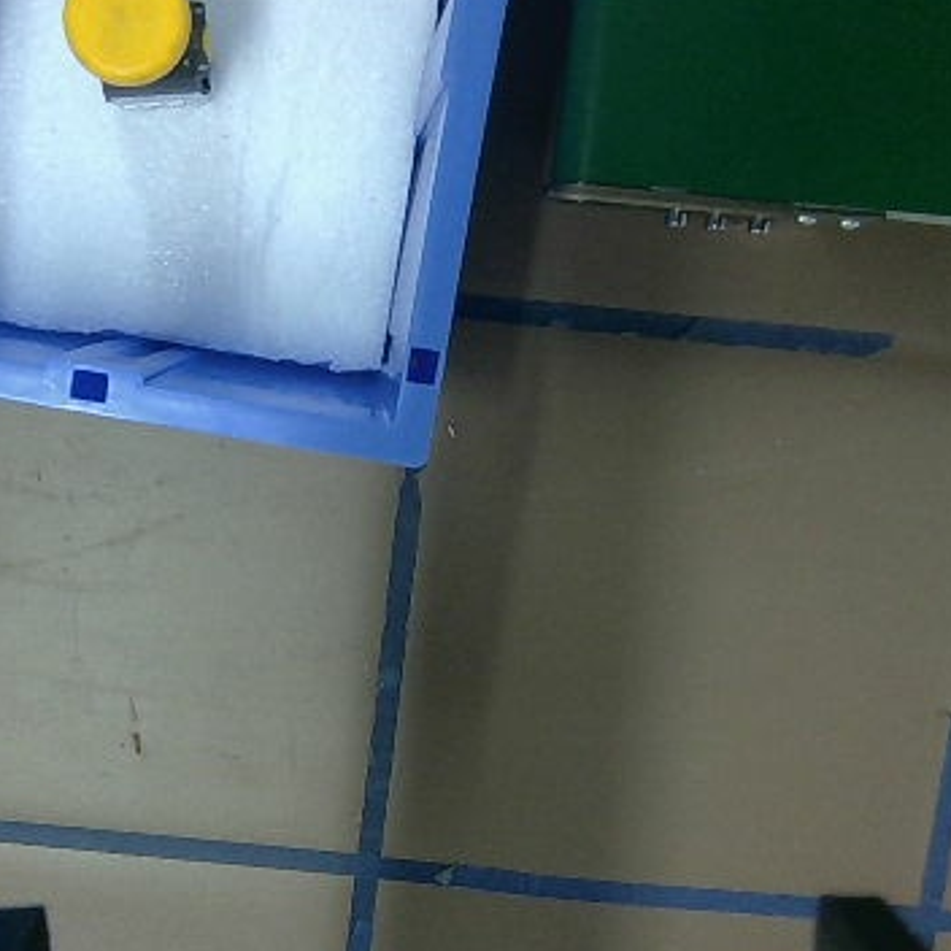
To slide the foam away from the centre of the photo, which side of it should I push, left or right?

right

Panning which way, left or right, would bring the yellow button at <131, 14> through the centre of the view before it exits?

left

